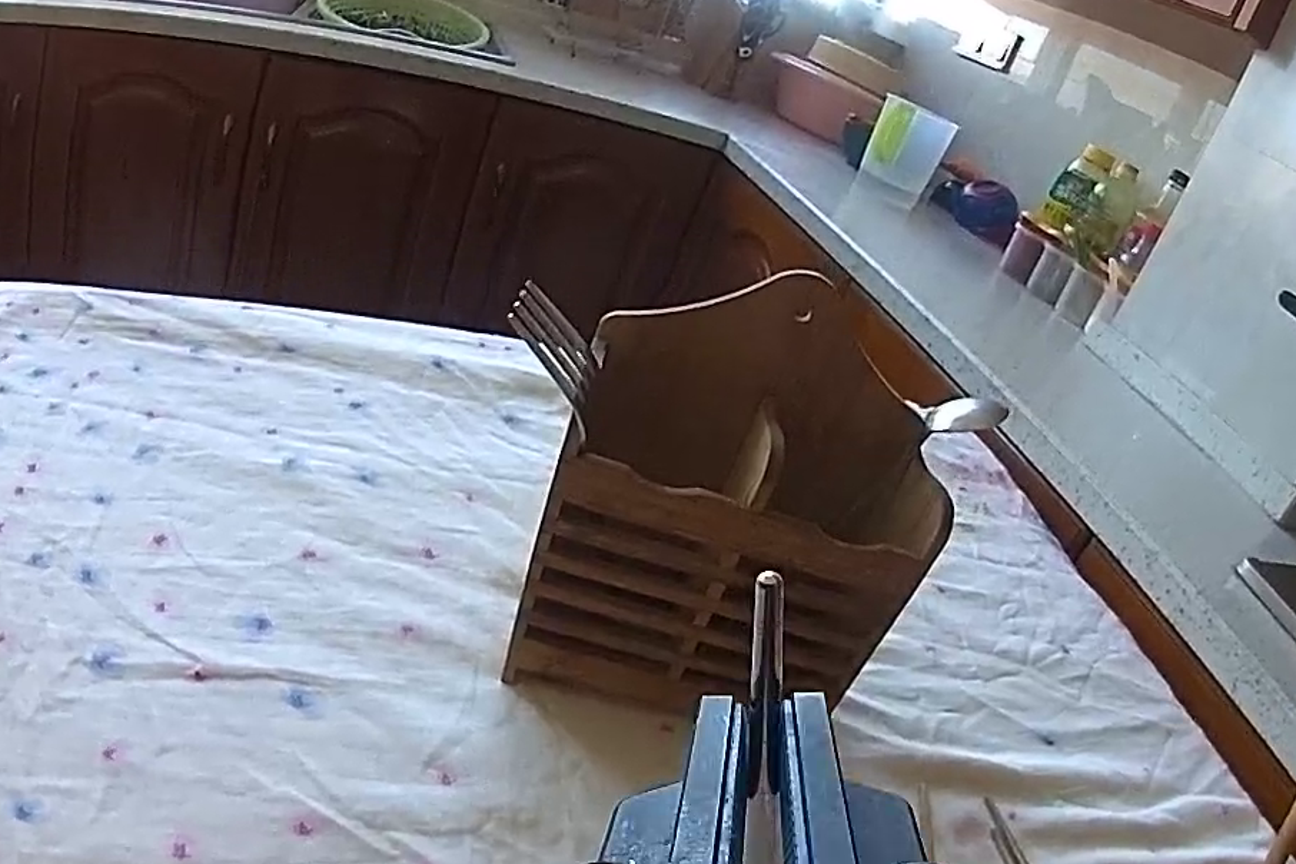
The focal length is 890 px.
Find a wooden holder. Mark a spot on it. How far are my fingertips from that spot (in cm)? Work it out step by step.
Where the fingertips would meet: at (749, 726), depth ≈ 13.1 cm
Wooden holder: at (647, 560), depth ≈ 32.4 cm
Forward = object depth - fingertip depth = 32.4 - 13.1 = 19.3 cm
Right of the fingertips ≈ -3.8 cm
Down from the fingertips ≈ -1.1 cm
Distance = √(forward² + right² + down²) = √(19.3² + (-3.8)² + (-1.1)²) = 19.7 cm
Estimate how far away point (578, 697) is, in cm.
36.2
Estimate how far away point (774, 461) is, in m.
0.307
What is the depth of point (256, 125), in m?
1.026
